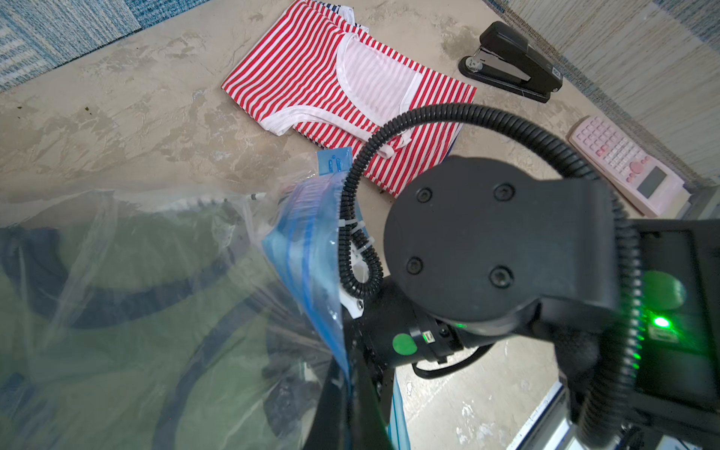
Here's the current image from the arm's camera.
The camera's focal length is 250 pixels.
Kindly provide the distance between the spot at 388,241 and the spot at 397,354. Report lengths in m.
Approx. 0.093 m.

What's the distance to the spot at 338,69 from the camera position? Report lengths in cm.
Approx. 37.0 cm.

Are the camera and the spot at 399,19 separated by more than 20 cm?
Yep.

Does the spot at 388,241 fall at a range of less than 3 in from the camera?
Nope.

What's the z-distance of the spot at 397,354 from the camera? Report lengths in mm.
Approx. 161 mm.

